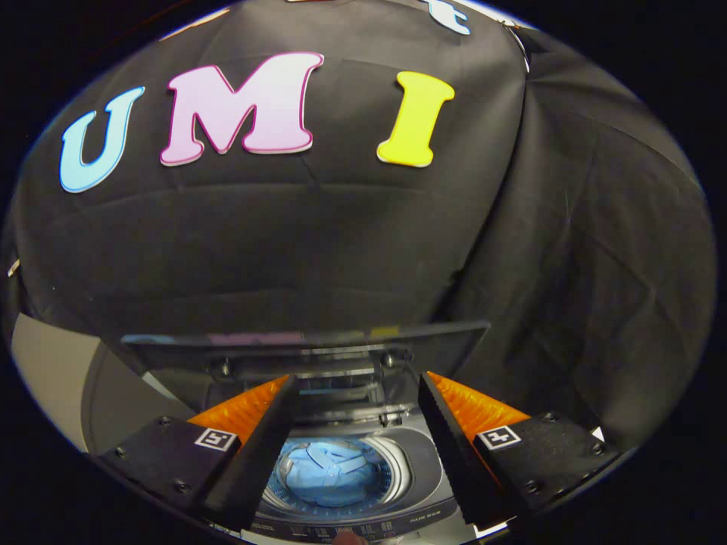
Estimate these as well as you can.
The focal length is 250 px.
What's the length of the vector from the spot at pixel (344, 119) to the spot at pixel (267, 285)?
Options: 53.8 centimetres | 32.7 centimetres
53.8 centimetres
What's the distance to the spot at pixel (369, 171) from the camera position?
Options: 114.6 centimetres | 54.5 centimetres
54.5 centimetres
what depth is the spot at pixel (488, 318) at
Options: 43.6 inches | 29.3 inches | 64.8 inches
29.3 inches
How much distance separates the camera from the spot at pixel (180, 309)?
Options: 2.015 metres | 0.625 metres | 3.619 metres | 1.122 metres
0.625 metres
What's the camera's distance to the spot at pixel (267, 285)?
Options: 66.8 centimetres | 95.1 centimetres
66.8 centimetres
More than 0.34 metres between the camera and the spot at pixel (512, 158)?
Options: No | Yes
Yes
